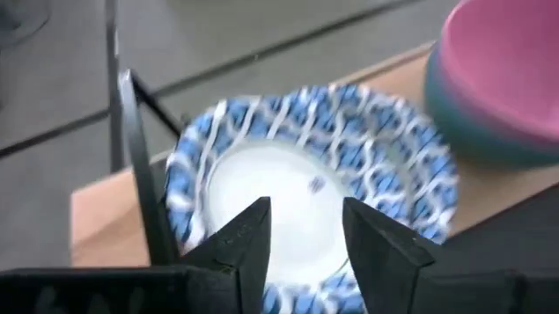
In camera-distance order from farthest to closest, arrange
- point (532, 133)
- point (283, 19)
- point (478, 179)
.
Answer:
point (283, 19)
point (478, 179)
point (532, 133)

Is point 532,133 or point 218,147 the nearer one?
point 532,133

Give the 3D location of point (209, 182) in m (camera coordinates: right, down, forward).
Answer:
(-0.058, 0.021, 0.236)

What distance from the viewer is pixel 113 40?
1.929m

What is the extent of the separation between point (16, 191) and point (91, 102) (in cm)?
59.8

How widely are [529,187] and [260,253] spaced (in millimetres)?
291

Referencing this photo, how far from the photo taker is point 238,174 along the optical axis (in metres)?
0.252

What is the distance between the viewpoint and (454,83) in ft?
0.686

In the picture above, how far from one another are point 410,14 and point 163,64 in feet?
4.869

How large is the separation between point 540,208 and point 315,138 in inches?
9.62

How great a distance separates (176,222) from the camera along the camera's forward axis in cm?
17.9

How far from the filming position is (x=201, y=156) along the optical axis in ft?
0.748

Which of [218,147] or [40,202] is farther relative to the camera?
[40,202]

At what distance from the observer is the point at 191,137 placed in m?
0.223

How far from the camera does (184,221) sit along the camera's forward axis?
0.180m

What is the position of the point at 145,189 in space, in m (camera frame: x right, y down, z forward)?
(-0.079, 0.019, 0.169)

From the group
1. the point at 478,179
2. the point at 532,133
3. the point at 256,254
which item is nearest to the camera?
the point at 256,254

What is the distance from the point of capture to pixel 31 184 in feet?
4.863

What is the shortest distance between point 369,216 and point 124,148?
163.1 centimetres

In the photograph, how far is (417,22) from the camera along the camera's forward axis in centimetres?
158.4

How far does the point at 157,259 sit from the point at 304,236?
124 millimetres

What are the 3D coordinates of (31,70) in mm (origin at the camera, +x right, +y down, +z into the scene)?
(-1663, -577, 1909)
